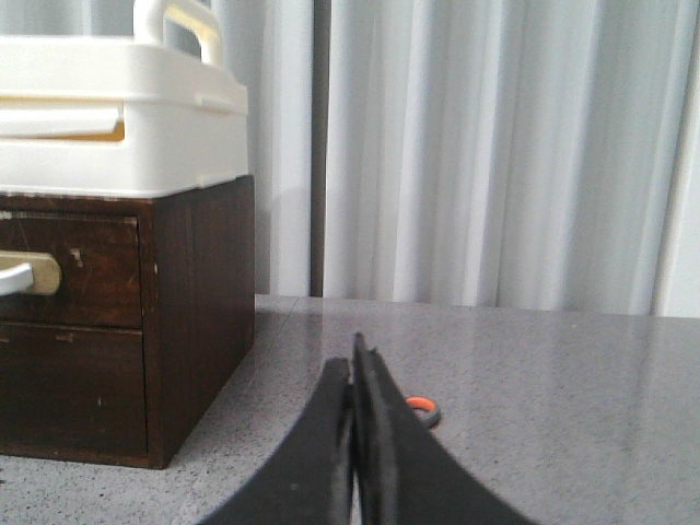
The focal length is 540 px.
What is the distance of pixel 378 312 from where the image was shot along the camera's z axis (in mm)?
787

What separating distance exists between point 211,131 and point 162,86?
105 mm

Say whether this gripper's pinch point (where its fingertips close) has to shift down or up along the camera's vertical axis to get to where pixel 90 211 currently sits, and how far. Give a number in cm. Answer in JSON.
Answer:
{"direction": "up", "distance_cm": 5.9}

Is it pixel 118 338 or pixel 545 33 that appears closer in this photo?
pixel 118 338

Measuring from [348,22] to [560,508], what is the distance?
63.0 cm

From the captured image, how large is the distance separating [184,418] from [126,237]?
0.548 feet

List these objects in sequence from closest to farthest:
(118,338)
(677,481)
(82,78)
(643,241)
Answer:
(82,78), (118,338), (677,481), (643,241)

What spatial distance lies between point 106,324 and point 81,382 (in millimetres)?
52

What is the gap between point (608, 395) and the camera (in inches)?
22.03

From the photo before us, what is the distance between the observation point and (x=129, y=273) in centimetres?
38.5

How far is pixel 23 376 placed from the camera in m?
0.411

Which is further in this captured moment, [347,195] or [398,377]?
[347,195]

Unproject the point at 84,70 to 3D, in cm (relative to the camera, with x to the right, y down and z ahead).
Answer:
(-17.5, -12.0, 36.3)

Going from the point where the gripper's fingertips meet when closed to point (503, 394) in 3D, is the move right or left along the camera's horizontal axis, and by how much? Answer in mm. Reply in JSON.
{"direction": "right", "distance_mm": 158}

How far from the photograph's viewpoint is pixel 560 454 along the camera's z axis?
458mm

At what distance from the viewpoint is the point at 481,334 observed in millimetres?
713

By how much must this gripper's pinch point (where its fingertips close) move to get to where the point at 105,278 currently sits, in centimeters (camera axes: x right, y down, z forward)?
(-17.6, -1.1, 27.1)

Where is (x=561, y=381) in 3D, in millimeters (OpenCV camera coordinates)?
(233, 142, 587)

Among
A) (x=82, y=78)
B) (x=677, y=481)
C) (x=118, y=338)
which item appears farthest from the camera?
(x=677, y=481)

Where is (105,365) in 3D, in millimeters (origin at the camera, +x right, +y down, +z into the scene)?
(-179, 86, 402)

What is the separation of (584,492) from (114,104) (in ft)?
1.456

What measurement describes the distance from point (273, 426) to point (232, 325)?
0.128 m

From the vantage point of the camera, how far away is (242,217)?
58.2 centimetres

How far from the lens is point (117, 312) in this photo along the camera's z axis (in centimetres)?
39.3

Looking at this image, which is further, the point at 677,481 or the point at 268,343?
the point at 268,343

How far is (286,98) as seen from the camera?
2.557 ft

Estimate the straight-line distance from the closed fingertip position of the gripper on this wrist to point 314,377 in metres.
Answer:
0.476
